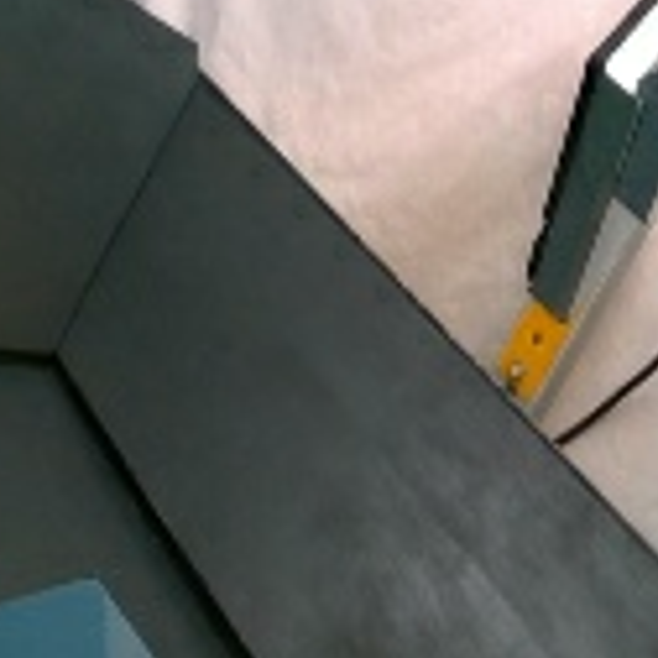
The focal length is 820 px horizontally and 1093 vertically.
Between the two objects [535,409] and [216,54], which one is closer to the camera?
[535,409]

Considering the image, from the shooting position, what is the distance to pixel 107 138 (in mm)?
563

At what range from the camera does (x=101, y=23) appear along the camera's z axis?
0.559 metres

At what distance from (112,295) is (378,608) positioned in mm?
233

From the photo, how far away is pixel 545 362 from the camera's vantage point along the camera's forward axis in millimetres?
569

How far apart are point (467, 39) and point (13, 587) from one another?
466mm

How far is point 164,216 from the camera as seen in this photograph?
57.5 centimetres

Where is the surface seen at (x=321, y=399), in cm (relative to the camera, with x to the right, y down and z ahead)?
(-0.5, 3.2, 51.1)

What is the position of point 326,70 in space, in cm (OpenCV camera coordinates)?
(-0.2, -17.6, 72.8)

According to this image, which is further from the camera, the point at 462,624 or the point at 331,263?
the point at 331,263

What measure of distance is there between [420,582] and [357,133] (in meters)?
0.326

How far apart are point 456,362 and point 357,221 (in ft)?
0.564

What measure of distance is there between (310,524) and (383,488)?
4.6 centimetres

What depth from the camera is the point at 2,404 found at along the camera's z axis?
46.6 cm

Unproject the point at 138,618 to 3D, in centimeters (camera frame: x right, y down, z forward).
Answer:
(-9.5, 10.8, 41.9)

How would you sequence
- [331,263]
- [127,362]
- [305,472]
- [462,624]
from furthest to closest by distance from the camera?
1. [331,263]
2. [127,362]
3. [305,472]
4. [462,624]

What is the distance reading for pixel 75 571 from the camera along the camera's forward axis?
1.350 feet

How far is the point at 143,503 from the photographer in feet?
1.601

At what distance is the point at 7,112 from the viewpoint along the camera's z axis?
49.1 centimetres

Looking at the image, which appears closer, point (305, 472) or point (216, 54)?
point (305, 472)

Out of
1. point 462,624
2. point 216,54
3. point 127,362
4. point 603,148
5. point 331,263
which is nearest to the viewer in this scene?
point 603,148

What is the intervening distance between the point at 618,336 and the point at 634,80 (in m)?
0.515

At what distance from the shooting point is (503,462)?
0.498 m
